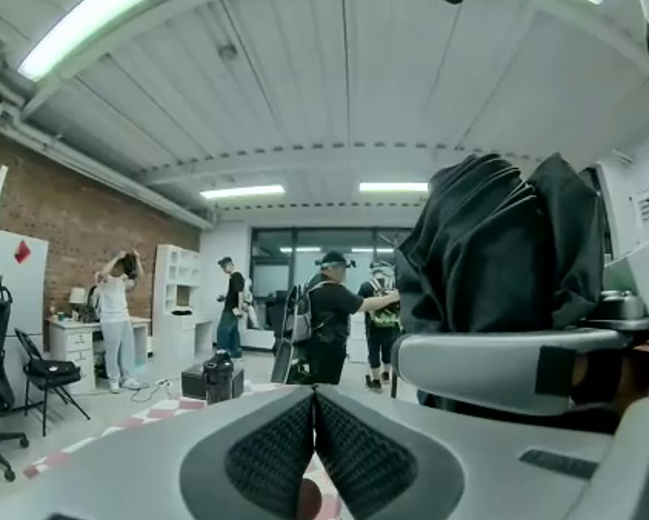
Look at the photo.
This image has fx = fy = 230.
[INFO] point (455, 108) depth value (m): 1.979
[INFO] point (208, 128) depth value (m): 2.342
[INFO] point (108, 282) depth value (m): 2.027
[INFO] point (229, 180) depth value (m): 3.624
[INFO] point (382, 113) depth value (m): 2.176
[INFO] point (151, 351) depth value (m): 3.312
